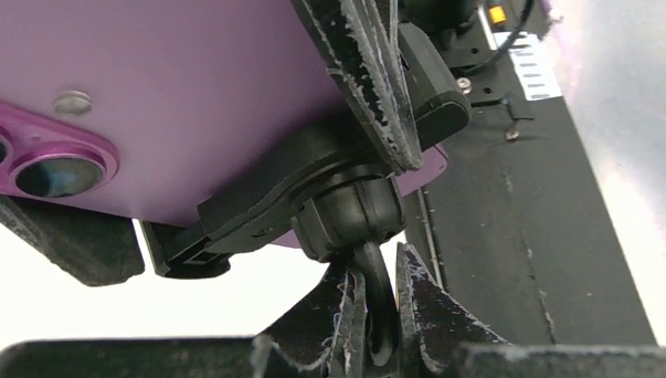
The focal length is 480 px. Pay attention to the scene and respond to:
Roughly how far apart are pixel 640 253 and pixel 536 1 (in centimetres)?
23.8

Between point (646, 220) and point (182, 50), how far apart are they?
0.344 m

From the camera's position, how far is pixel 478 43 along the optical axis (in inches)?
15.02

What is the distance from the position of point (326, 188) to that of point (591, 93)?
1.101 ft

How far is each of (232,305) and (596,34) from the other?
0.368 metres

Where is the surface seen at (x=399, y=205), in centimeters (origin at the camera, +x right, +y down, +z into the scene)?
(1.7, 0.4, 12.1)

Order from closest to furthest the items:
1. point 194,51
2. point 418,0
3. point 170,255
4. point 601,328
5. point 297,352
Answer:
point 297,352 < point 194,51 < point 170,255 < point 601,328 < point 418,0

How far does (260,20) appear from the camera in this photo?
3.53 inches

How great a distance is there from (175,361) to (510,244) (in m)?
0.313

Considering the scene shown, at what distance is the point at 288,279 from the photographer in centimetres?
31.6

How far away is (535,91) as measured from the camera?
0.368 m

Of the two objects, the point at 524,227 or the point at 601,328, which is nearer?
the point at 601,328

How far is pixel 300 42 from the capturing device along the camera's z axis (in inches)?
3.83

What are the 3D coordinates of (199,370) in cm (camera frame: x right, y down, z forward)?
(-0.9, 1.2, 3.3)

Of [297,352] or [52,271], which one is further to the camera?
[52,271]

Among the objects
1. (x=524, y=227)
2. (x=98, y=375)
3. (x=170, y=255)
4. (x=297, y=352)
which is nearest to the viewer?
(x=98, y=375)

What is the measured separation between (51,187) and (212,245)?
0.142 ft

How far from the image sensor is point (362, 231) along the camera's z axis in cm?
11.5

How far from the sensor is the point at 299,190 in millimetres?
120

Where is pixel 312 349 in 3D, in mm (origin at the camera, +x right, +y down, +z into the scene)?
(-3, 24, 72)

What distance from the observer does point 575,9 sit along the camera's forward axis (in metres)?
0.407

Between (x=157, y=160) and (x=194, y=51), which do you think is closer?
(x=194, y=51)

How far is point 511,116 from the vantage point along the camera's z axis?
0.358 meters
